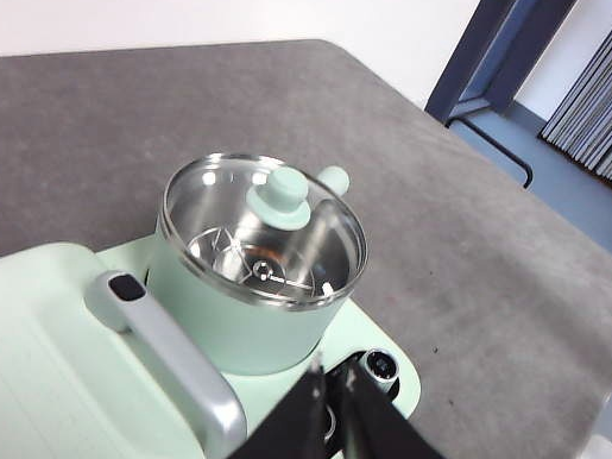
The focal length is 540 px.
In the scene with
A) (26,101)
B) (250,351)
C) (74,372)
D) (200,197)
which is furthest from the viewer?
(26,101)

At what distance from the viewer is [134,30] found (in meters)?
0.804

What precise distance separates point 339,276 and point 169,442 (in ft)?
0.532

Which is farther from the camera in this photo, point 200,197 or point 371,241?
point 371,241

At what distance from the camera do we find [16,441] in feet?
0.960

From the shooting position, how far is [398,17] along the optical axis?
1274mm

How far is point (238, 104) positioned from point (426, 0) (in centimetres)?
72.6

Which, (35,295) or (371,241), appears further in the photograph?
(371,241)

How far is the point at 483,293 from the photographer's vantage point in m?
0.681

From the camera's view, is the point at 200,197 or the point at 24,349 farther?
the point at 200,197

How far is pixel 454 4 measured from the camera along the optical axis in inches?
55.60

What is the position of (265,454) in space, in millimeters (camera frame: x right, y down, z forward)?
(-6, 34, 82)

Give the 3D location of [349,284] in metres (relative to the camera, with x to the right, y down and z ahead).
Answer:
(0.032, 0.040, 0.384)

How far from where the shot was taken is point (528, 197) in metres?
0.925

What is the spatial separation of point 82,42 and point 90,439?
610mm

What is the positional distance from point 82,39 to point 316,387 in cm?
76.9

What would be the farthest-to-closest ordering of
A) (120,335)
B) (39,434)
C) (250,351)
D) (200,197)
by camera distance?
(200,197) → (250,351) → (120,335) → (39,434)

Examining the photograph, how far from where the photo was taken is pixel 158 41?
84.7 cm

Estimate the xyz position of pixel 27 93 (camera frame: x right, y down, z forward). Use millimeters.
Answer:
(-321, -157, 653)

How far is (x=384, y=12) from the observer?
1.217 meters

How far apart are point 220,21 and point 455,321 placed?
24.32 inches

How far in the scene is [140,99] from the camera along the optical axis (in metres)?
0.726

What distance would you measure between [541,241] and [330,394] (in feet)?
2.329
